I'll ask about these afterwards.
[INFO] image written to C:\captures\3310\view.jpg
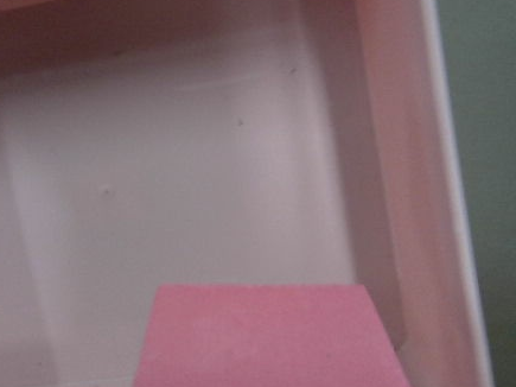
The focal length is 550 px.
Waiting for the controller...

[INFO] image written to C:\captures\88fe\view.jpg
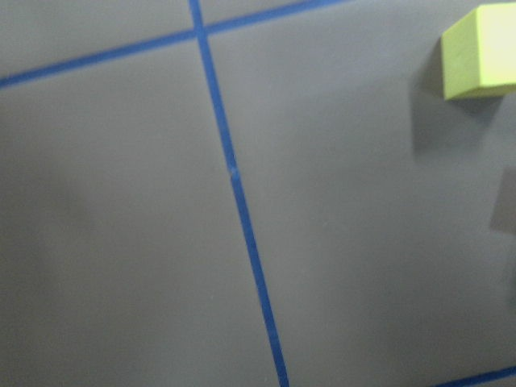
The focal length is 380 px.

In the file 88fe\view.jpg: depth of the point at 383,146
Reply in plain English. The point at 383,146 appears at a camera distance of 36.5 cm.
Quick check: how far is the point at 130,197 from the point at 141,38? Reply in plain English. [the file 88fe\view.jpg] The distance separating the point at 130,197 and the point at 141,38 is roughly 15.2 cm.
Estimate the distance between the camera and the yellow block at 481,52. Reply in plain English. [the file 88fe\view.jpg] From the lens, the yellow block at 481,52 is about 29.8 cm away.
